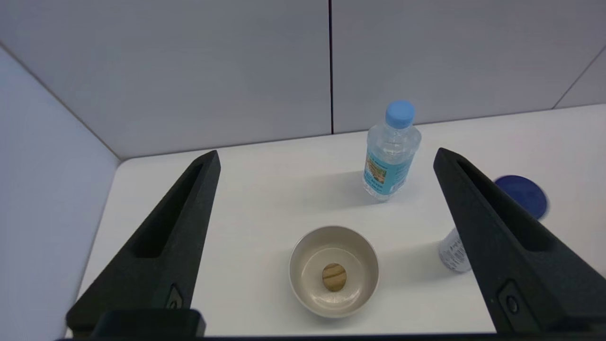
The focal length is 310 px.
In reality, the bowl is 11.8 cm wide.
